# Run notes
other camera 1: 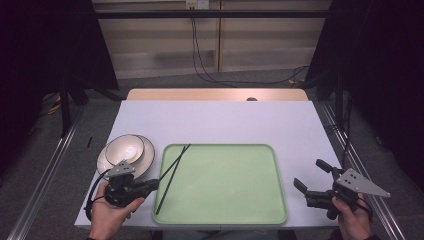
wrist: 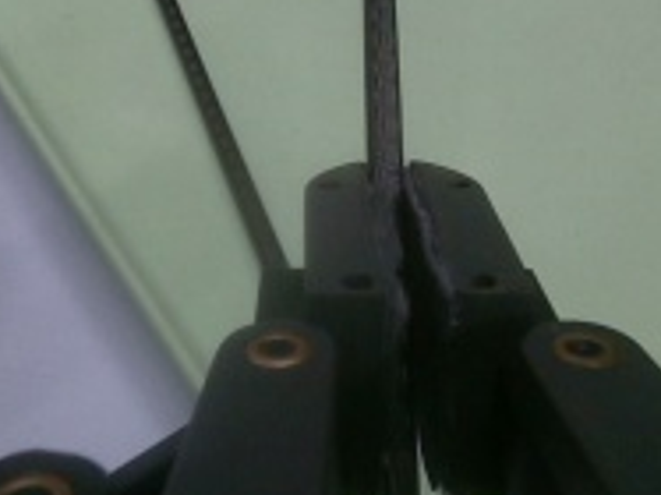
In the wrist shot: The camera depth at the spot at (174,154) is 186 mm.
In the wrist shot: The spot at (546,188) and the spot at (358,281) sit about 145 mm from each other.
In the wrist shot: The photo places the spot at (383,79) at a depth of 119 mm.
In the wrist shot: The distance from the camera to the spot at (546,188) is 215 mm.
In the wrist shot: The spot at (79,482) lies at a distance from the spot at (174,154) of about 133 mm.
